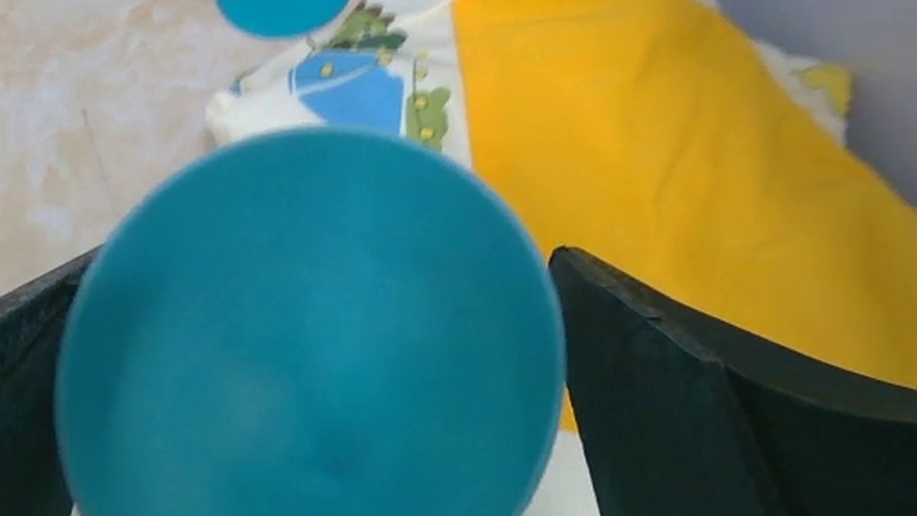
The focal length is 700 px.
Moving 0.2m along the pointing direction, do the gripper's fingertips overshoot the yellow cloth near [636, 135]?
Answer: yes
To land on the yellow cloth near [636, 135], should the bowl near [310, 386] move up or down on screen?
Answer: up
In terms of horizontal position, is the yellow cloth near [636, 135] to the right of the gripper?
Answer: yes
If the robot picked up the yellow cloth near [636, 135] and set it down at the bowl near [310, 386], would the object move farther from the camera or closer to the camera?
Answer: closer
